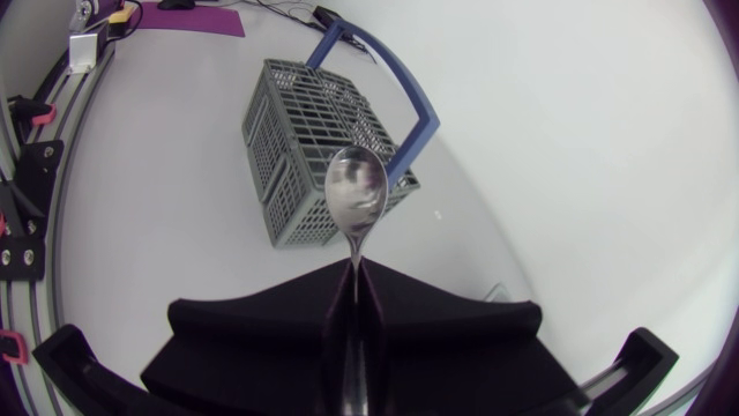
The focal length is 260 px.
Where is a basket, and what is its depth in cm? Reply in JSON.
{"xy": [308, 117], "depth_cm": 28.0}
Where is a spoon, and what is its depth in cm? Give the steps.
Pixel: (355, 185)
Edge pixels: (329, 210), (383, 210)
Size in the image = 383 - 329 = 54 px
Real size ~ 2.5 cm
Distance = focal length * real size / size in the image = 260 * 2.5 / 54 = 12.0 cm
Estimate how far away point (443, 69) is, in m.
0.78
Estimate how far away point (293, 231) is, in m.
0.27
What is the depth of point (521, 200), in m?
0.63
